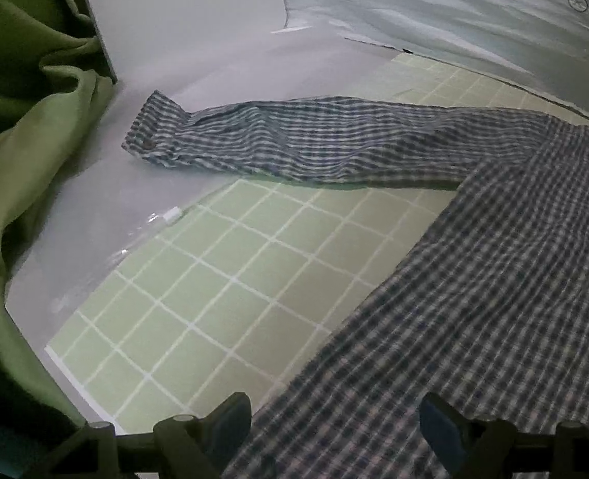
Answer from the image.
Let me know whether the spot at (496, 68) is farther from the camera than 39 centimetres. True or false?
true

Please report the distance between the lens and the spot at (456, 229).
26.7 centimetres

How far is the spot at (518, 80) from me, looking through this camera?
47.9 centimetres

